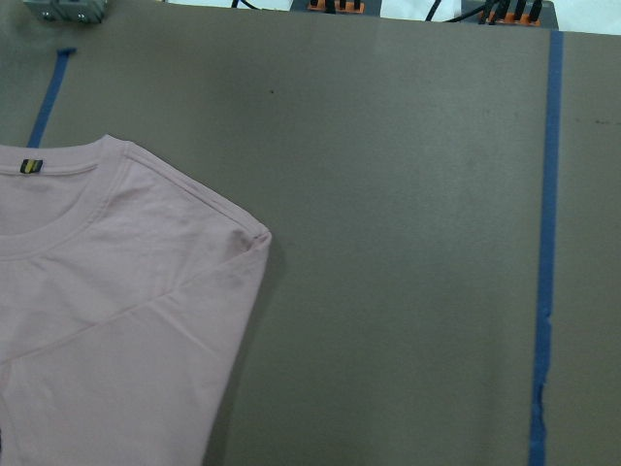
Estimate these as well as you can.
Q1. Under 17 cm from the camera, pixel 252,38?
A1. No.

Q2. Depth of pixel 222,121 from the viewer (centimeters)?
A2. The z-distance from the camera to pixel 222,121 is 35.6 cm.

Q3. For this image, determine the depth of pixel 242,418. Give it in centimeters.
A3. Pixel 242,418 appears at a camera distance of 29.4 cm.

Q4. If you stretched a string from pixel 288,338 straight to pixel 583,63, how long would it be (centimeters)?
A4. As the crow flies, pixel 288,338 to pixel 583,63 is 30.5 cm.

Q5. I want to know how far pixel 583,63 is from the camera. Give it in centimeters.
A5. Looking through the camera, pixel 583,63 is about 34.4 cm away.

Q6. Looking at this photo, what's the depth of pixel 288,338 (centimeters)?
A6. Pixel 288,338 lies at roughly 30.6 cm from the camera.

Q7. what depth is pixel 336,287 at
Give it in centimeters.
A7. In this image, the depth of pixel 336,287 is roughly 31.3 cm.

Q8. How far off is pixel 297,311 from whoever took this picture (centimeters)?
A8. From the look of it, pixel 297,311 is 31.1 cm from the camera.

